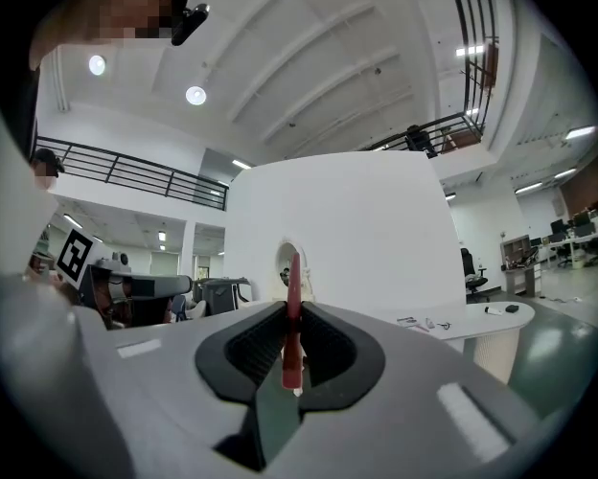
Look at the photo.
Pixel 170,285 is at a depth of 14 cm.
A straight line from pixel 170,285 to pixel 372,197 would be 145 cm long.
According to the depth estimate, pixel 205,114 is 337 cm from the camera.
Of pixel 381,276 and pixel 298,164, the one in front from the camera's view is pixel 381,276.
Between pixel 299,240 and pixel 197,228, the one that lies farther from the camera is pixel 197,228.
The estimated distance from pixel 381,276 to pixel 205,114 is 633 cm.
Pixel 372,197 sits 124 cm from the camera.
